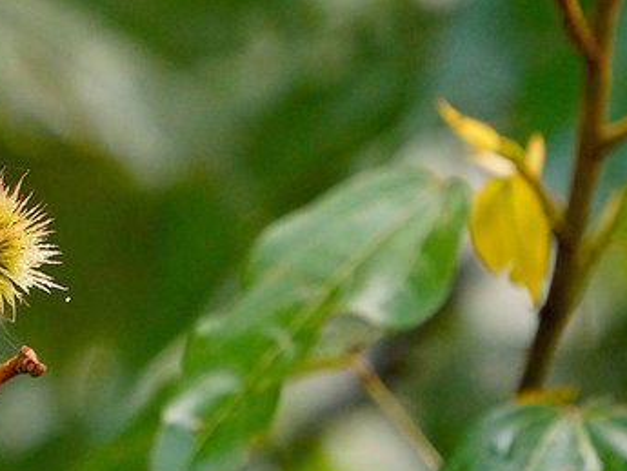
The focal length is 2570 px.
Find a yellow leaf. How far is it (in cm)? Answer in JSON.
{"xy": [513, 233], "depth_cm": 72.7}
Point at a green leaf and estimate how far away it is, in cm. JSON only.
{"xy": [297, 317], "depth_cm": 70.8}
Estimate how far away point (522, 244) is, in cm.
72.7
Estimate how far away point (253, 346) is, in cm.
70.0
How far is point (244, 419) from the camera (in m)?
0.68
